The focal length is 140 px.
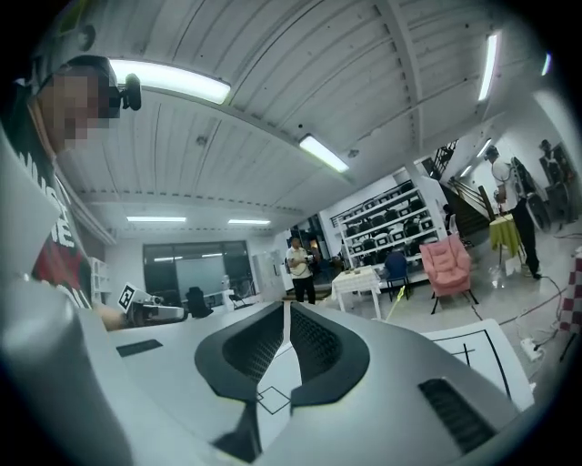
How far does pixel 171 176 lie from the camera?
1758 millimetres

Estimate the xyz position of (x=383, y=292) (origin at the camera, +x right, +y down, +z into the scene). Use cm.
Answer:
(204.0, 128.0, 252.1)

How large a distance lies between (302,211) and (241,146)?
10.523ft

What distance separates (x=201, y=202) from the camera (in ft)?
8.465

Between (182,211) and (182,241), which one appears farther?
(182,241)

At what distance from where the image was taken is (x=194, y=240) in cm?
397.7

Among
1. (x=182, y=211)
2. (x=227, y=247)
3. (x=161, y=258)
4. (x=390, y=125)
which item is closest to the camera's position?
(x=390, y=125)

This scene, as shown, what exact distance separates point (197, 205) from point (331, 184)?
3150mm

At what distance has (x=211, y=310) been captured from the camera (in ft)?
10.431

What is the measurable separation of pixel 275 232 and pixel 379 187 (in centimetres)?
620.2

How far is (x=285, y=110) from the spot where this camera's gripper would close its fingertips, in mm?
2018

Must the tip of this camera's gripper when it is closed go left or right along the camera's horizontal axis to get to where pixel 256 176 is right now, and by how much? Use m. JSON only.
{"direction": "left", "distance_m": 0.609}

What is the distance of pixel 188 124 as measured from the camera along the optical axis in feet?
3.760

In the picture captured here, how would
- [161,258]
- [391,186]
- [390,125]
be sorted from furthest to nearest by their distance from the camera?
[391,186]
[161,258]
[390,125]

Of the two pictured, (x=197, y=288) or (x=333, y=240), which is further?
(x=333, y=240)

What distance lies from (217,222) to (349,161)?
388.1cm

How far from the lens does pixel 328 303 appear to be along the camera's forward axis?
10.096 feet

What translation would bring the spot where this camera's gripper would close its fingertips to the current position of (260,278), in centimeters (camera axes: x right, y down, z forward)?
(-100.9, 151.6, 458.4)

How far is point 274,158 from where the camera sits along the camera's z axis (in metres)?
2.163

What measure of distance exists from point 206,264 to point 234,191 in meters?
2.877

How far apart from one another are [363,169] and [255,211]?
2912mm

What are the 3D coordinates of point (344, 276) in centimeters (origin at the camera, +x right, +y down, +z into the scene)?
(89.5, 69.5, 210.9)

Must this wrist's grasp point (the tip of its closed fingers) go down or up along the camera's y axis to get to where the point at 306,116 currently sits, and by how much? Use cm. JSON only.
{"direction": "up", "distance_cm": 160.7}

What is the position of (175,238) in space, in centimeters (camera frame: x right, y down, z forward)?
(-357.8, 16.4, 359.5)

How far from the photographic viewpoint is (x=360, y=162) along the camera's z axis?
2.657 metres

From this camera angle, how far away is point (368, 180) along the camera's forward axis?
133.14 inches
